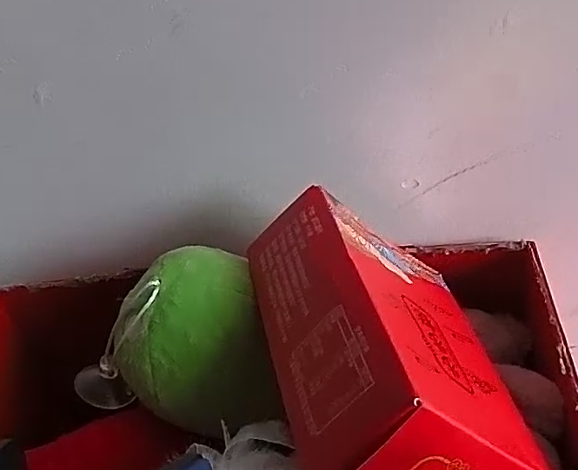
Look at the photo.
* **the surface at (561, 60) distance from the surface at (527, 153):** 0.04 meters.
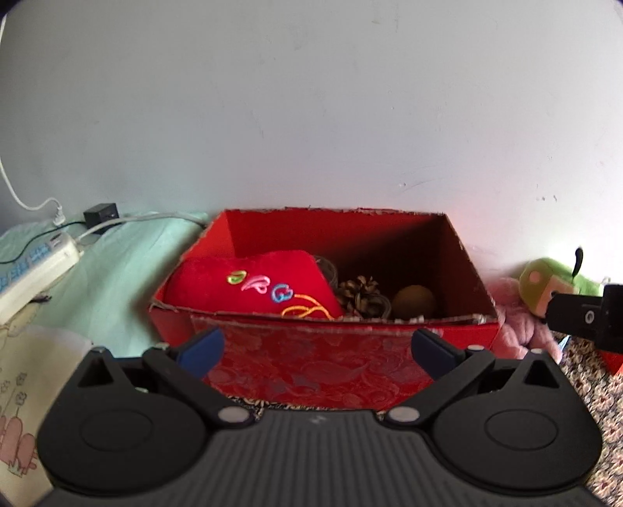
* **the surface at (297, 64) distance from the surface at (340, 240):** 0.23 meters.
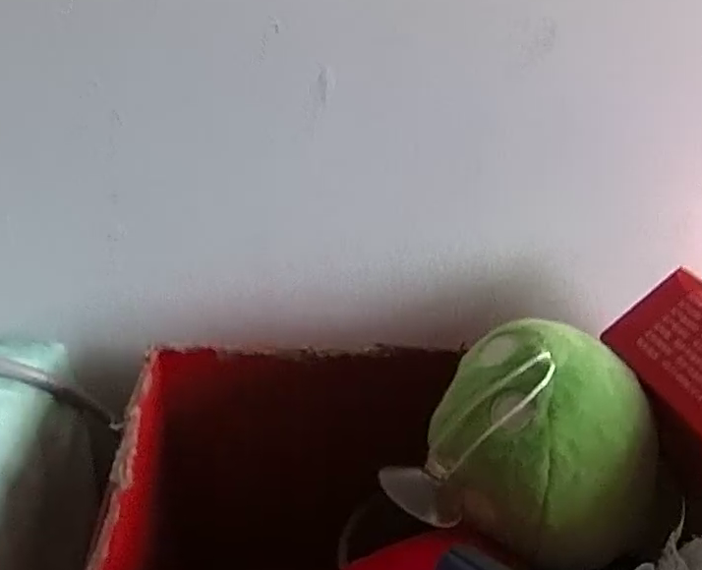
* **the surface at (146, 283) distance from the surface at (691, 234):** 0.23 meters.
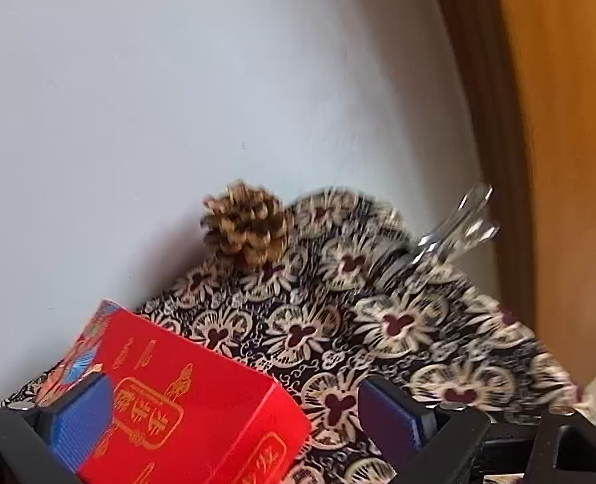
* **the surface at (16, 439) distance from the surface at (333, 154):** 0.32 meters.
